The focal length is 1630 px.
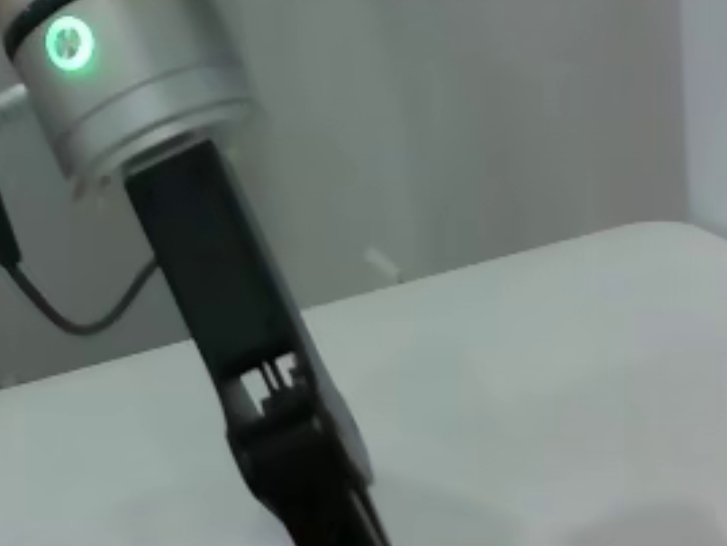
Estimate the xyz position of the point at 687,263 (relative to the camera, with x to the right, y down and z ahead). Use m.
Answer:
(0.162, -0.004, 0.843)

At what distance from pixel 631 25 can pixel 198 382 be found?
1.249 feet

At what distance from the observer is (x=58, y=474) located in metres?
0.688

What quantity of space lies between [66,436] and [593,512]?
0.240 metres

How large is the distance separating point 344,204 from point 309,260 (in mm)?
150

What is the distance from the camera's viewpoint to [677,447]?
2.186 feet

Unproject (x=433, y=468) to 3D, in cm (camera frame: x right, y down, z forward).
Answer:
(2.8, 7.9, 66.3)

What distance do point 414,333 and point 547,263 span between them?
4.04 inches

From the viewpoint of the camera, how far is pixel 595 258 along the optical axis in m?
0.863

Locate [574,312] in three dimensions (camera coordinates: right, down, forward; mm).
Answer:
(101, 19, 801)

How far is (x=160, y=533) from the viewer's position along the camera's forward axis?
634 mm

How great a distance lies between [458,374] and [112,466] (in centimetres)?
16.4

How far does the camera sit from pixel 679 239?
0.876 metres

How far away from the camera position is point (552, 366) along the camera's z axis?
29.40 inches

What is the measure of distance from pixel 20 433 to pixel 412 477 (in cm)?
18.8

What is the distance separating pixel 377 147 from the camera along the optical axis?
4.671ft

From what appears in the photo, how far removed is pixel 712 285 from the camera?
818 millimetres

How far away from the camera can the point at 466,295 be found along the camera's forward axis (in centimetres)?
83.1
